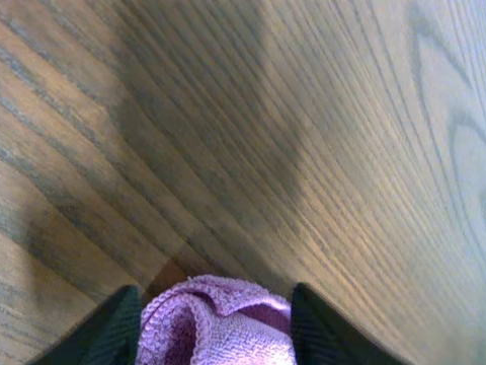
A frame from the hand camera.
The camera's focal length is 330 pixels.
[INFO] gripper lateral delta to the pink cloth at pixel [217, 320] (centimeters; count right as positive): +0.4
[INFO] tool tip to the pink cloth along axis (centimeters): 0.7
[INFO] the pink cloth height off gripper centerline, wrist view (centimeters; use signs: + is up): -1.7
